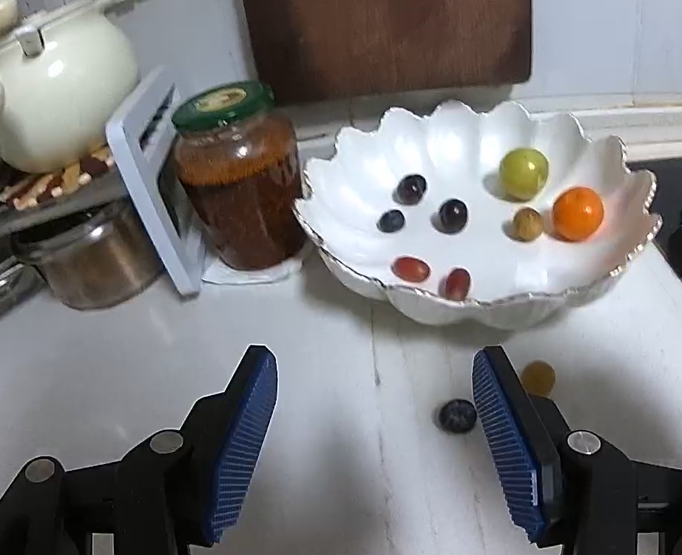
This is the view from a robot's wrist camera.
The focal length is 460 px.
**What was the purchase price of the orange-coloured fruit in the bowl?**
The purchase price of that fruit cannot be determined from the photograph.

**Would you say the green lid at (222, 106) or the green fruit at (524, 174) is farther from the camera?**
The green fruit.

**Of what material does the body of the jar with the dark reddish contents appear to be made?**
The body of the jar appears to be made of clear glass or a similar transparent material.

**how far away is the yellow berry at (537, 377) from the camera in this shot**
25.3cm.

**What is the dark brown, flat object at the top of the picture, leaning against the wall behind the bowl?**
It appears to be a wooden cutting board.

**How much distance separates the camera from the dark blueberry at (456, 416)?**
24.9cm.

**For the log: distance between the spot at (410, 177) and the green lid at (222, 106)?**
18.3cm.

